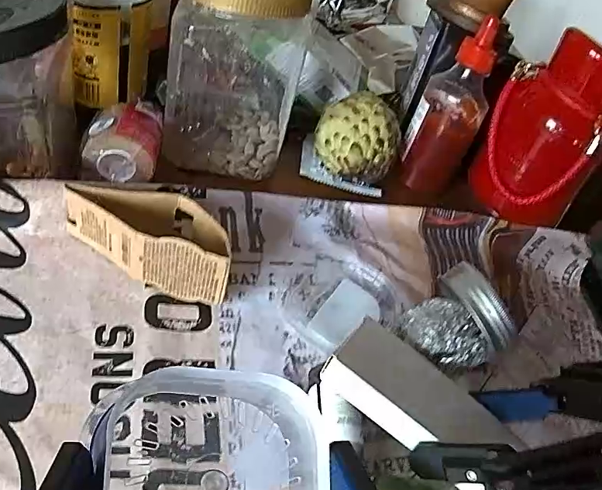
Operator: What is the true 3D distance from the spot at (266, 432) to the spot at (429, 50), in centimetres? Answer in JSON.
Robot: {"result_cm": 38.2}
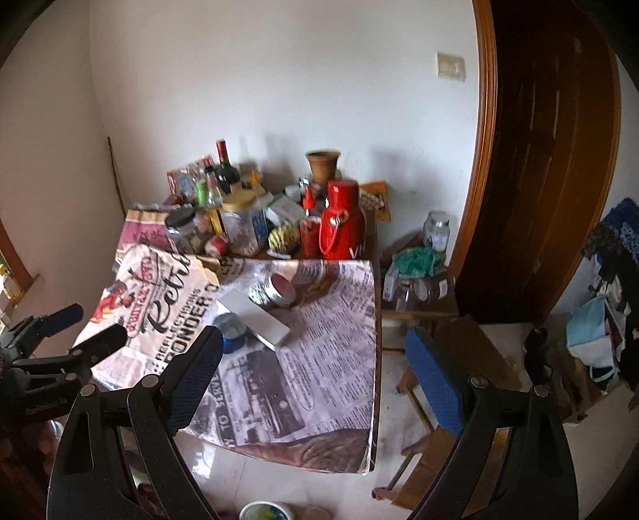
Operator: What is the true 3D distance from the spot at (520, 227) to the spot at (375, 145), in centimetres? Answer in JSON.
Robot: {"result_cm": 130.1}
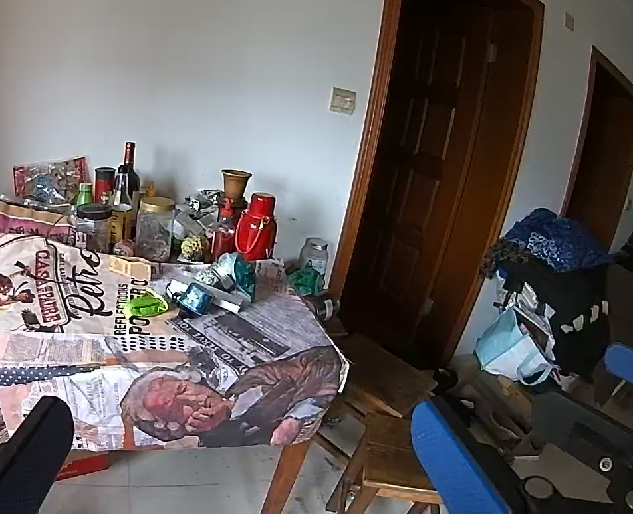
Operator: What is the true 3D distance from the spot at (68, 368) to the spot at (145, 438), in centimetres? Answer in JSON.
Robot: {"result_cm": 20.9}
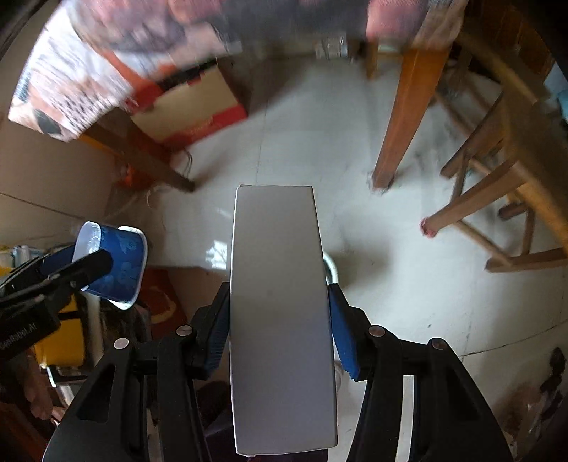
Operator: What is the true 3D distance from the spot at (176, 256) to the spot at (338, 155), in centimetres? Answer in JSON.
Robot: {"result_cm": 67.4}
